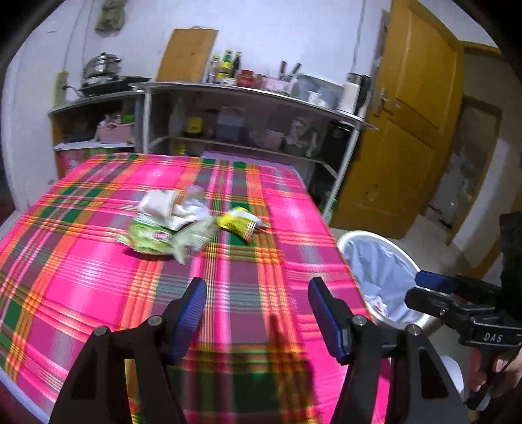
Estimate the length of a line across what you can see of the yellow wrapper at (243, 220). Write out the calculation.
Physical size ≈ 3.7 cm
Edges: (236, 235), (248, 211)
Apparent size = √((248 - 236)² + (235 - 211)²) = 27 px
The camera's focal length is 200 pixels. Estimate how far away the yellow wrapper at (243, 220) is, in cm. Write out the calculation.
Distance = focal length · physical size / apparent size = 200 · 3.7 / 27 = 27.4 cm
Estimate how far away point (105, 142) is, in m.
0.730
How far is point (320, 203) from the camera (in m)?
1.257
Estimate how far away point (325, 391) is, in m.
0.124
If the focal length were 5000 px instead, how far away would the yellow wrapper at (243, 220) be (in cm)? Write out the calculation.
Distance = focal length · physical size / apparent size = 5000 · 3.7 / 27 = 685.2 cm
